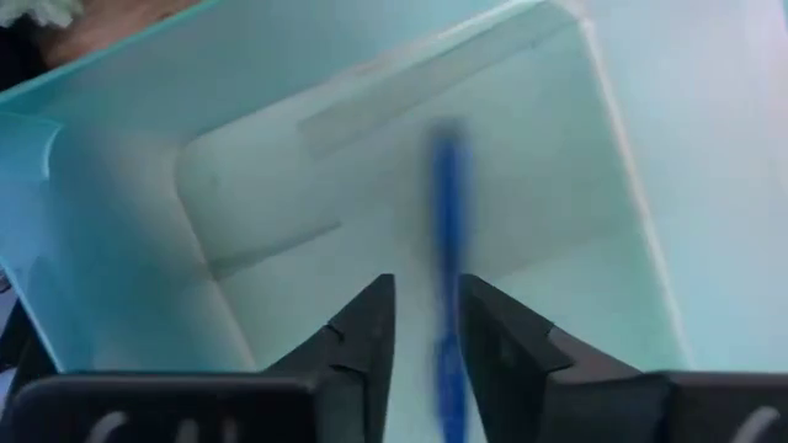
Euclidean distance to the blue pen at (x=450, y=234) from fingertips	54 mm
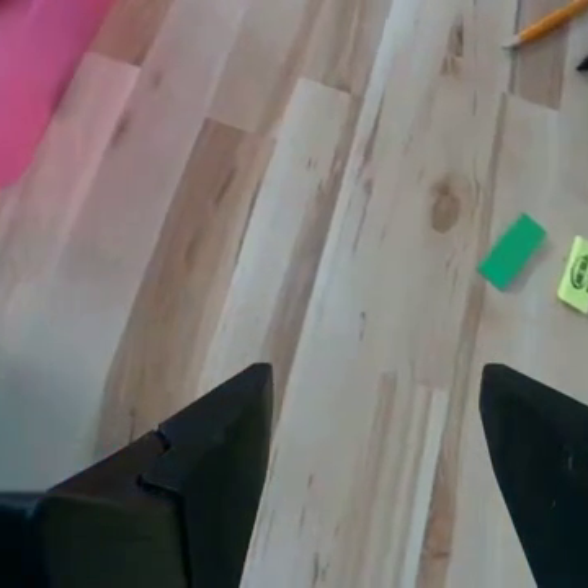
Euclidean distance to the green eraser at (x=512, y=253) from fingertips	241 mm
